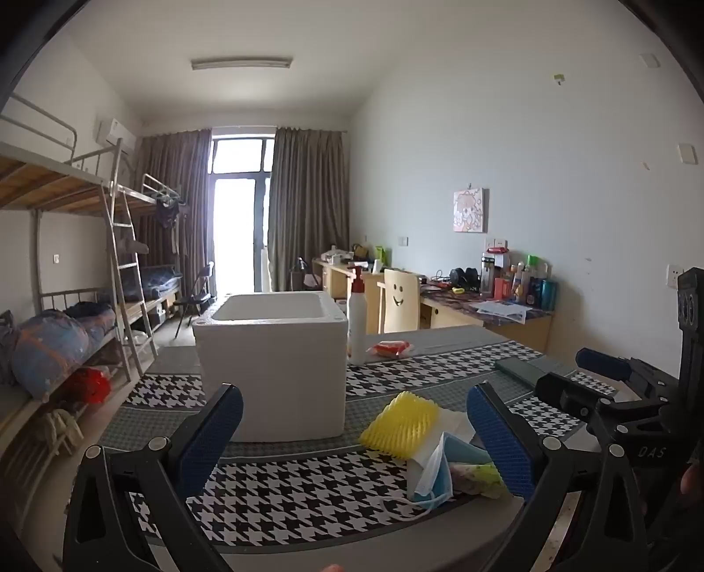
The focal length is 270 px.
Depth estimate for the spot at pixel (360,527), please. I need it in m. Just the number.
0.191

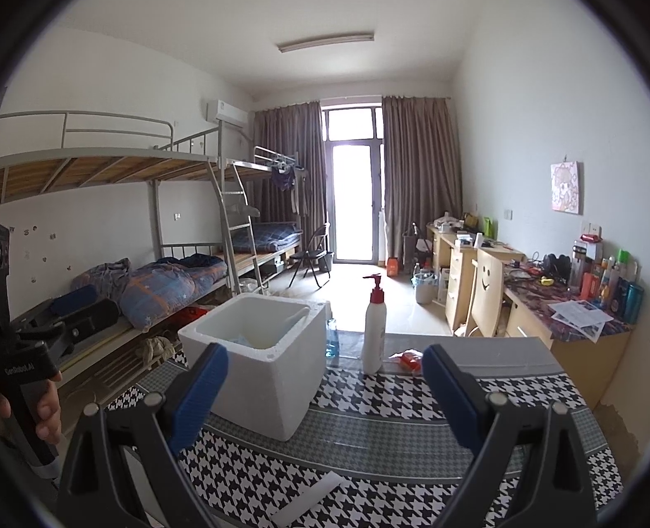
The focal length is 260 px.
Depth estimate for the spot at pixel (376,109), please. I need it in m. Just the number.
3.500

